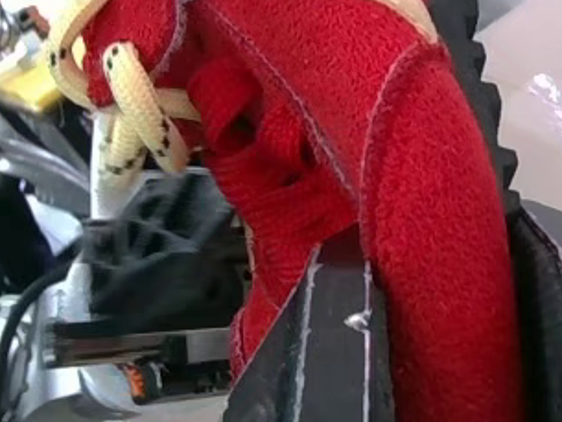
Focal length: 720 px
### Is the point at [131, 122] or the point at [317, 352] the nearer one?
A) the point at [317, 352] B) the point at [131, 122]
A

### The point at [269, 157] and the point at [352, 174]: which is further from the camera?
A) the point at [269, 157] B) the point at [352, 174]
A

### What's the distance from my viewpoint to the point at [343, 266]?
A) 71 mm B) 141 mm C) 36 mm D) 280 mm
A

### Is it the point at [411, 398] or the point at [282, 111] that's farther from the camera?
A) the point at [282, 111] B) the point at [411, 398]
A

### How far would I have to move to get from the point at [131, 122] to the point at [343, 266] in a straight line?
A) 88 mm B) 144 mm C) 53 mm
C

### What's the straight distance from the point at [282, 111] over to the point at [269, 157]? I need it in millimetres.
9 mm.

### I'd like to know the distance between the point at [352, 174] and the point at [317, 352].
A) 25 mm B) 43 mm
A

